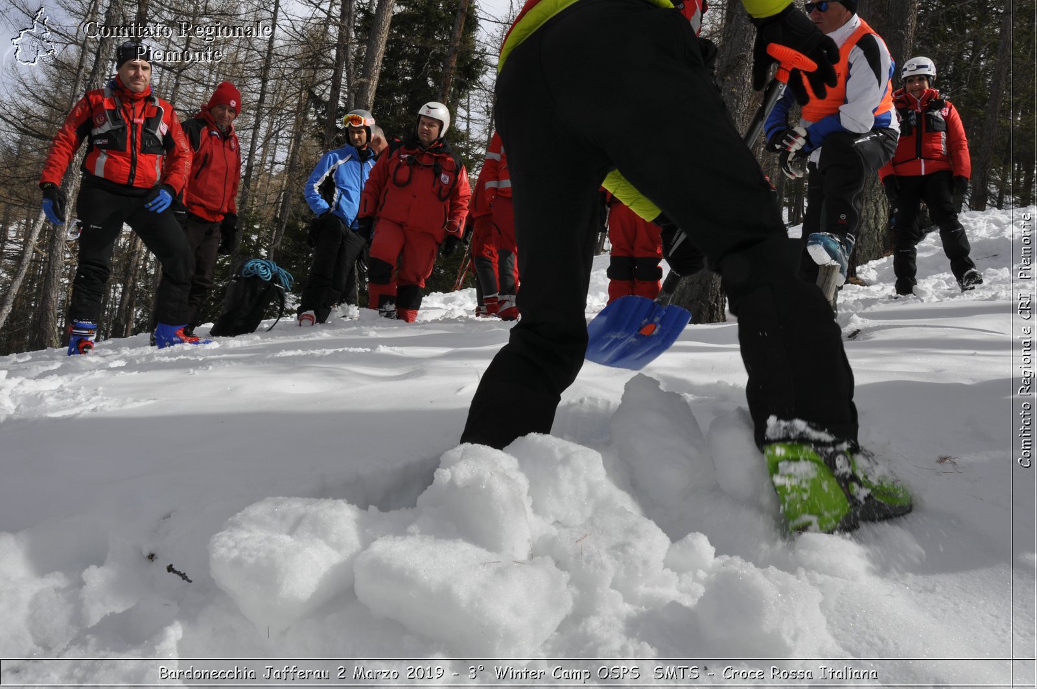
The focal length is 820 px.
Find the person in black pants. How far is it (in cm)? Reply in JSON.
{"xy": [124, 193], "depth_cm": 400.9}
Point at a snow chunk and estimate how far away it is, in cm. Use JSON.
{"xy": [463, 594], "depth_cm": 116.1}
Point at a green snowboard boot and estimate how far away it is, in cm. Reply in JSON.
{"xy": [832, 487], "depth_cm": 133.9}
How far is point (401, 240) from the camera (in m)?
5.205
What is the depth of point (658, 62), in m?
1.452
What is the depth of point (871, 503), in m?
1.364
